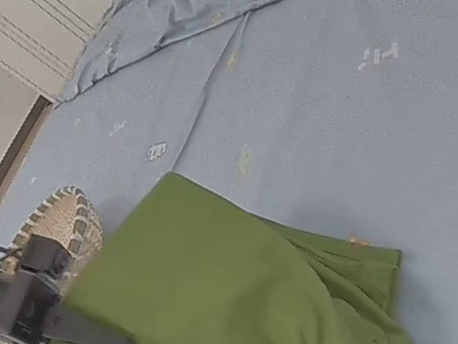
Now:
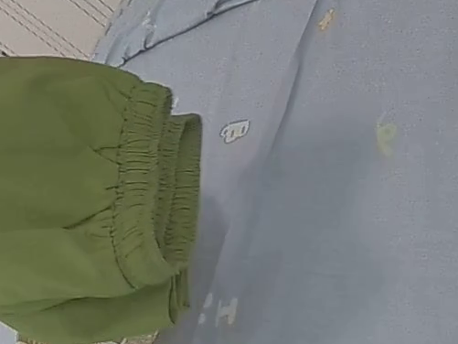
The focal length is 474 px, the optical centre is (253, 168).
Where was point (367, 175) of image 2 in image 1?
[226, 189]
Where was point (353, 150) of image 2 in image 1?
[222, 170]
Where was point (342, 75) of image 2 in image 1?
[229, 109]
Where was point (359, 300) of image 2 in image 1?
hidden
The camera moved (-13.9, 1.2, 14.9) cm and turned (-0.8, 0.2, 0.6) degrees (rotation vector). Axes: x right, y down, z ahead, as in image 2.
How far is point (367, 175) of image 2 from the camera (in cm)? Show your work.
Match in image 1: (226, 189)
Lens distortion: small
With the camera's turn undone = (226, 189) rotated by (0.8, -0.2, -0.6) degrees = (225, 183)
Shift in x = 225 - 367 = -142 px
Pixels from centre = 225 - 253 = -28 px
Depth = (focal length * move right - pixels from centre * move ahead) / shift = (474 * (-13.9) - (-28) * 14.9) / (-142) = (-6588.6 - (-417.2)) / (-142) = -6171.4 / (-142) = 43.5 cm
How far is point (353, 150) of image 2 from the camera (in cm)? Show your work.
Match in image 1: (222, 170)
Lens distortion: small
With the camera's turn undone = (222, 170) rotated by (0.8, -0.2, -0.6) degrees = (220, 164)
Shift in x = 220 - 353 = -133 px
Pixels from centre = 220 - 253 = -33 px
Depth = (focal length * move right - pixels from centre * move ahead) / shift = (474 * (-13.9) - (-33) * 14.9) / (-133) = (-6588.6 - (-491.7)) / (-133) = -6096.9 / (-133) = 45.8 cm
